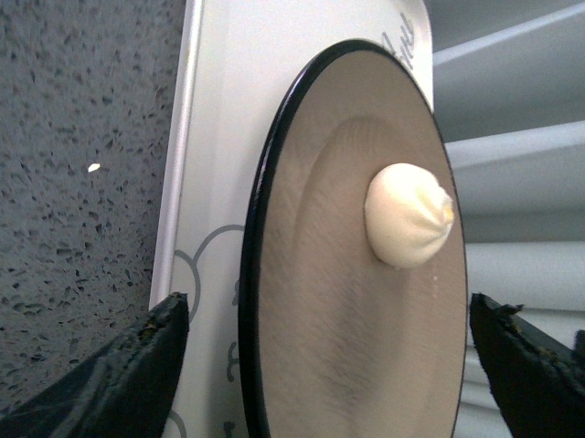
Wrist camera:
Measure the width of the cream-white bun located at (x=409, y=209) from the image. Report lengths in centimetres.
4.5
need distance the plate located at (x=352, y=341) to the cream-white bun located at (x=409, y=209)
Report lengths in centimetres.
7.2
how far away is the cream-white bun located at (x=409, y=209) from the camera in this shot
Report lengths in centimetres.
18.2
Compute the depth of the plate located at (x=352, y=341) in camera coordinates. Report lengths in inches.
7.2
